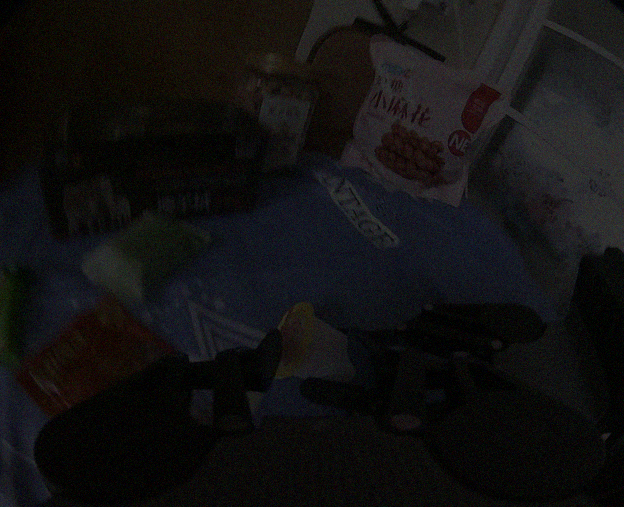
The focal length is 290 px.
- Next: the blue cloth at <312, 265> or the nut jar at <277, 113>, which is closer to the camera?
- The blue cloth.
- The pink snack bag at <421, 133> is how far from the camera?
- 37.3 cm.
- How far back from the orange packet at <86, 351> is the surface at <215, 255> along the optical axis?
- 9.9 cm.
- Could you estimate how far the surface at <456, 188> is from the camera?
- 44.3 cm.
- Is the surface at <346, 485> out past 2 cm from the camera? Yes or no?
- Yes.
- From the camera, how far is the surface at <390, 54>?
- 33.5 cm.
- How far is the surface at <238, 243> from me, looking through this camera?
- 23.6 cm.
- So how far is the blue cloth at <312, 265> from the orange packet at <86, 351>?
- 18.3 cm.
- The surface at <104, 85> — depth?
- 23.1 cm.
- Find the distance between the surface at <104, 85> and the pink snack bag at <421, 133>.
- 44.1 cm.
